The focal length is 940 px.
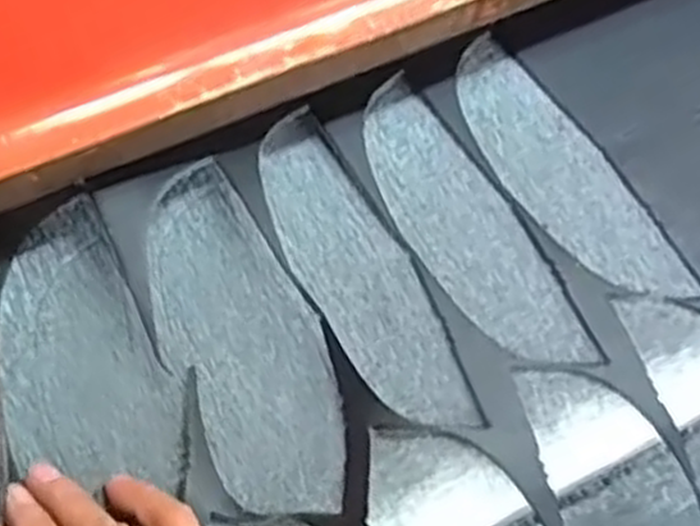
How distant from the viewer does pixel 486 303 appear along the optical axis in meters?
0.46

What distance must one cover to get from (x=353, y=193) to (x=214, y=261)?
0.08 meters

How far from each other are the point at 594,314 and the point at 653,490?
8.7 cm

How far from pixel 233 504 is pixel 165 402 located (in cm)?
5.5

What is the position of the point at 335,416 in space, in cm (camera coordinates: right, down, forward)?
(-0.7, 6.8, 41.8)

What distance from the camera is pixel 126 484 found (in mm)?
373

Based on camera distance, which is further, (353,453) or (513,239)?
(513,239)

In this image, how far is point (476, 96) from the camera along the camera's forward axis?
0.53 metres

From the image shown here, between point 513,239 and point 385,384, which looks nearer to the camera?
point 385,384

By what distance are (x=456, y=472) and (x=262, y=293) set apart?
11.9cm

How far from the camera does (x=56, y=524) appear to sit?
35.1cm

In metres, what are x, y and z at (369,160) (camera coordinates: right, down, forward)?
(0.009, -0.053, 0.494)

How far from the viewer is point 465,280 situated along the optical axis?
46.9 centimetres

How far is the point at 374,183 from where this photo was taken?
484mm

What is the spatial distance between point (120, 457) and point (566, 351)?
21.3 cm

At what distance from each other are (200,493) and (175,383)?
0.05 m

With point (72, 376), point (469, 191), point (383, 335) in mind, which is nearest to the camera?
point (72, 376)

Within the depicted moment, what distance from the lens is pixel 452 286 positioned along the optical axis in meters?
0.47

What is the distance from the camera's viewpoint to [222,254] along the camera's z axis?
45.2 centimetres

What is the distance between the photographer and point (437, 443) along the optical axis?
41.9cm

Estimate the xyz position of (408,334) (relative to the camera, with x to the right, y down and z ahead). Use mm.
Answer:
(26, 34, 448)

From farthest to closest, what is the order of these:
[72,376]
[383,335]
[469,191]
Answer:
[469,191] → [383,335] → [72,376]

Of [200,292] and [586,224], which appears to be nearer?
[200,292]
